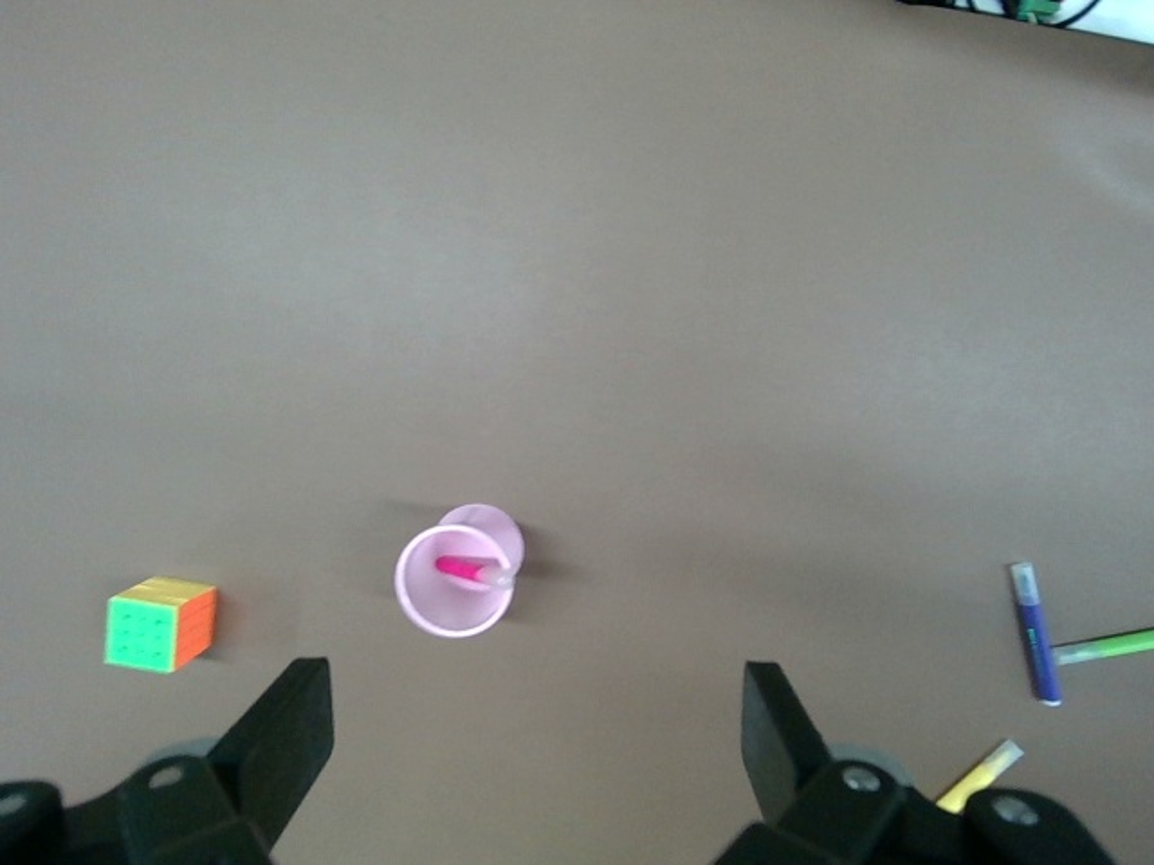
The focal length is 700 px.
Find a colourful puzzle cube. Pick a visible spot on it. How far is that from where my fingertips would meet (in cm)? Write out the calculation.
Where the fingertips would meet: at (538, 704), depth ≈ 16.4 cm
Colourful puzzle cube: at (161, 624), depth ≈ 58.9 cm
Ahead = object depth - fingertip depth = 58.9 - 16.4 = 42.5 cm
Right of the fingertips ≈ -34.7 cm
Down from the fingertips ≈ 9.5 cm
Straight-line distance = sqrt(ahead^2 + right^2 + down^2) = sqrt(42.5^2 + (-34.7)^2 + 9.5^2) = 55.7 cm
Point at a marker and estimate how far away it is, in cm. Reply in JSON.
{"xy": [469, 570], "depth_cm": 60.4}
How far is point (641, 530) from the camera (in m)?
0.625
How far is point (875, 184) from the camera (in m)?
0.584
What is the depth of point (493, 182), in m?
0.596
